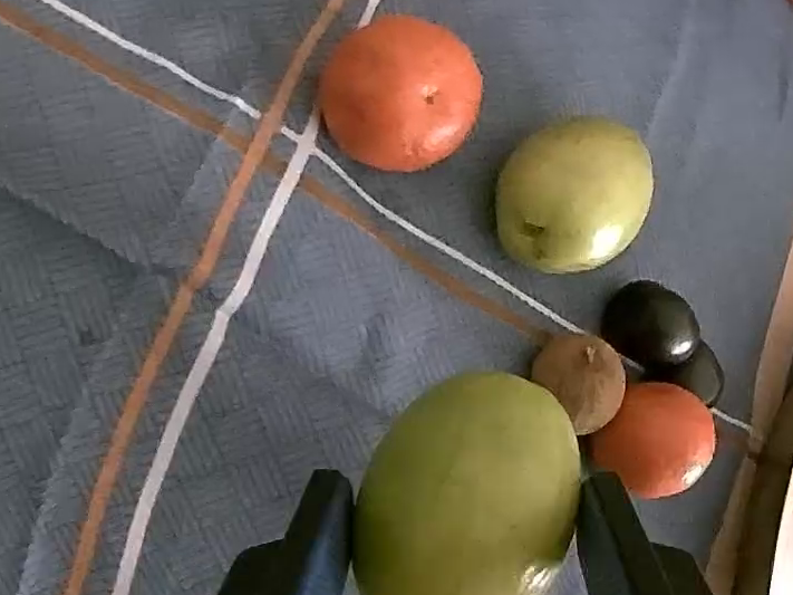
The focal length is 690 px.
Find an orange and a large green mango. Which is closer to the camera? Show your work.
Orange: pixel (399, 94), depth: about 14.0 cm
Large green mango: pixel (468, 508), depth: about 10.0 cm
Comparison: 10.0 < 14.0
Closer: large green mango
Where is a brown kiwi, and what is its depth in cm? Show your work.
Location: (580, 381)
Opposite edges: (550, 337), (615, 415)
Apparent size = sqrt((615 - 550)^2 + (415 - 337)^2) = 102 px
True size: about 2.7 cm
Depth = focal length * true size / apparent size = 690 * 2.7 / 102 = 18.3 cm
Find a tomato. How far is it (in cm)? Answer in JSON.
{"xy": [656, 438], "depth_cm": 17.8}
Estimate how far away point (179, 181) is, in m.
0.136
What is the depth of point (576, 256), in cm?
16.7
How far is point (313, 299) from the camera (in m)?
0.153
